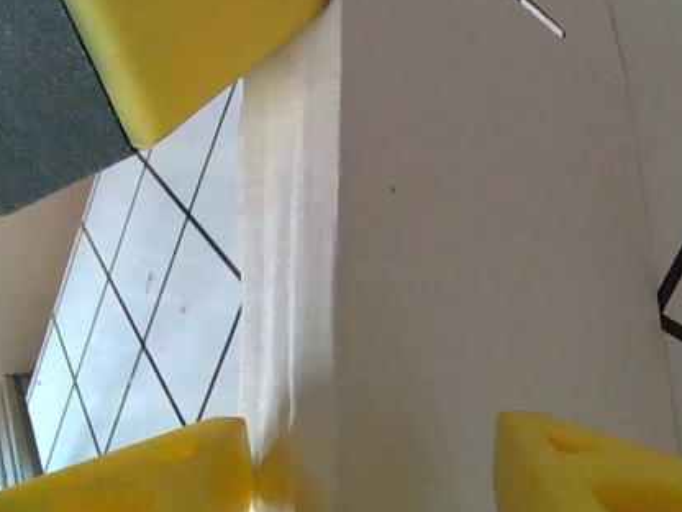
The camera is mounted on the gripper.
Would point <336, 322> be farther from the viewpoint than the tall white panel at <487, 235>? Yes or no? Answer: No.
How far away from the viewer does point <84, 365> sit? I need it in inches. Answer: 21.6 in, roughly.
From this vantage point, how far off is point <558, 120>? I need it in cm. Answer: The camera is 16.1 cm from point <558, 120>.
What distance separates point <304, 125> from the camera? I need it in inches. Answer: Point <304, 125> sits about 4.2 in away.
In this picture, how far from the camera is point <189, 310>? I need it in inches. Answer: Close to 16.2 in.
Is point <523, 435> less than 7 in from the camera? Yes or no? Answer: Yes.
